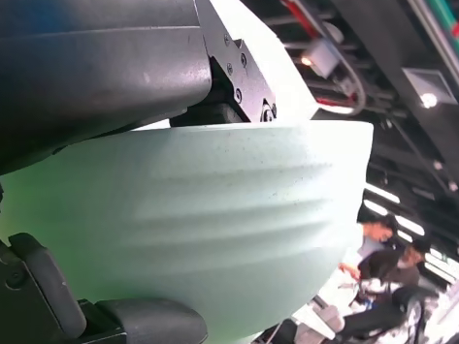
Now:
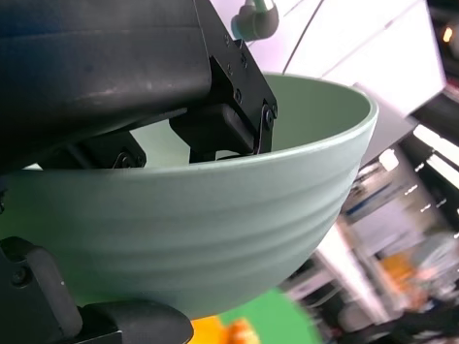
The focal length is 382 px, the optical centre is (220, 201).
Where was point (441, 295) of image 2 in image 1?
[371, 292]
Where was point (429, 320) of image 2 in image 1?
[369, 320]
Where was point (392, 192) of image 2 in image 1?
hidden
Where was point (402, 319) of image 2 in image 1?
[346, 327]
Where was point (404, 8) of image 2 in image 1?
[262, 48]
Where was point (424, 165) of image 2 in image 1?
hidden
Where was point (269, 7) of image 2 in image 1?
hidden
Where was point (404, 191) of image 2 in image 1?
hidden
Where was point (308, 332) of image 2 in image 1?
out of view
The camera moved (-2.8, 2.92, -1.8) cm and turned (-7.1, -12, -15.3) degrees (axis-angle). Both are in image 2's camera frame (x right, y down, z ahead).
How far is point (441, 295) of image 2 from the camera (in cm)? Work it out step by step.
Match in image 1: (371, 292)
Lens distortion: small
Corrected for the turn = (371, 292) rotated by (7.1, 12, 15.3) degrees = (439, 301)
Disparity in y = 301 - 295 = 6 px, too small to triangulate
Estimated depth ~ 236.0 cm
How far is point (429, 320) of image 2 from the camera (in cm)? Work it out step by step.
Match in image 1: (369, 320)
Lens distortion: small
Corrected for the turn = (369, 320) rotated by (7.1, 12, 15.3) degrees = (427, 327)
Disparity in y = 327 - 320 = 7 px, too small to triangulate
Estimated depth ~ 213.2 cm
